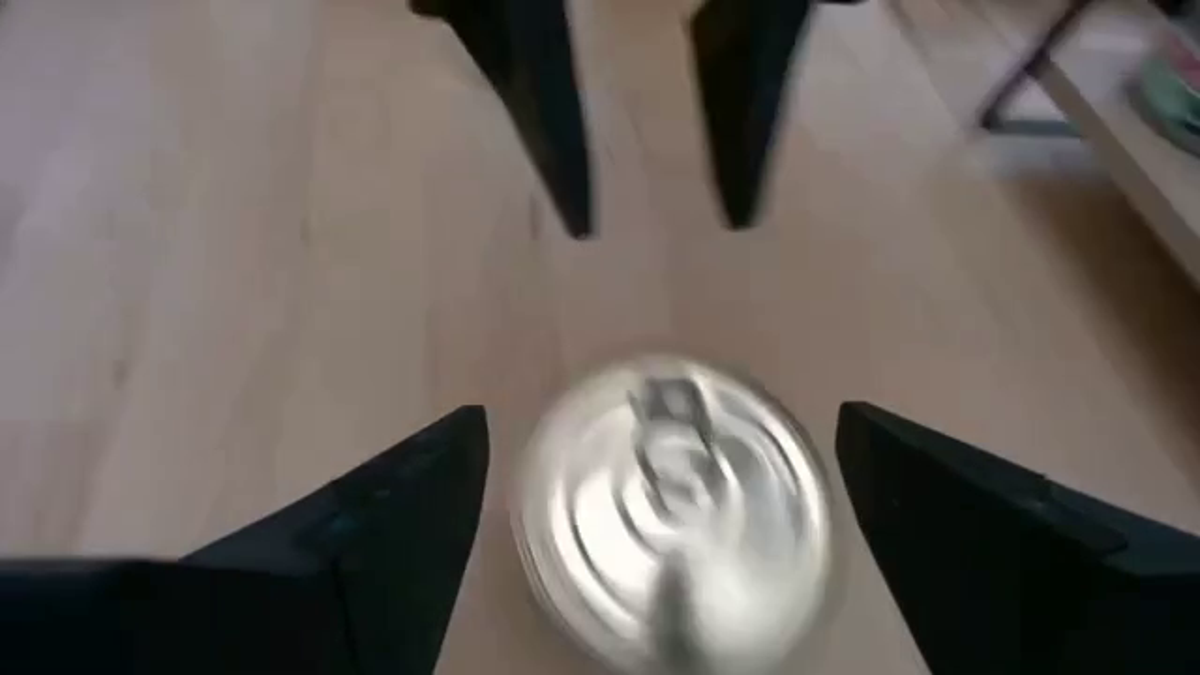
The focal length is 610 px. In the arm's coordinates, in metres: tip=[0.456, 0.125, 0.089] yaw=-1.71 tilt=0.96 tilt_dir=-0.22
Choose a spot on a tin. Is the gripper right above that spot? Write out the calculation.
Tin: at (634, 524)
Where the gripper would land: (598, 562)
Error right in the picture ~ 0.011 m
Error up in the picture ~ 0.012 m
Picture right, in the arm's axes = (cos(yaw), sin(yaw)) = (cos(-1.71), sin(-1.71)) = (-0.139, -0.990)
Picture up, in the arm's axes = (-sin(yaw), cos(yaw)) = (0.990, -0.139)
Move = error right * picture right + error up * picture up = 0.011 * (-0.139, -0.990) + 0.012 * (0.990, -0.139) = (0.010, -0.013) m
Target = tip + move = (0.456, 0.125) + (0.010, -0.013) = (0.466, 0.112) m
Length of the move = sqrt(0.010**2 + (-0.013)**2) = 0.016 m
Lined up (within 0.02 m)? 0.016 < 0.02, so yes
